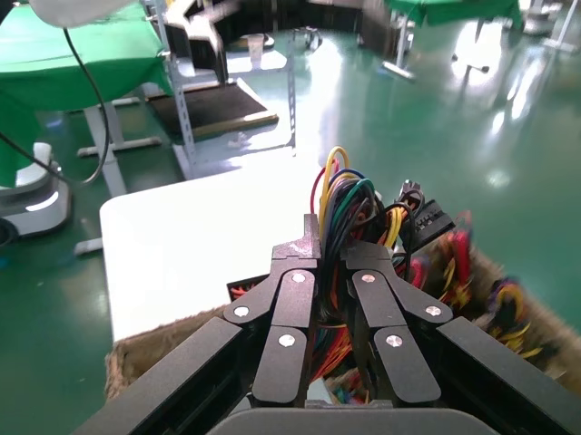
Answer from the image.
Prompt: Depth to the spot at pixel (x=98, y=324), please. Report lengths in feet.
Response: Maybe 4.7 feet.

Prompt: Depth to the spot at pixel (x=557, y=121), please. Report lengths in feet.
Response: Maybe 8.0 feet.

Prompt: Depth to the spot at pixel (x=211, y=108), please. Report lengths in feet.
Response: Maybe 6.6 feet.

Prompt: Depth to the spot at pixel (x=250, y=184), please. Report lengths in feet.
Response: Maybe 3.2 feet.

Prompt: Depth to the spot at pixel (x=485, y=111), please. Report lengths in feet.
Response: Maybe 8.5 feet.

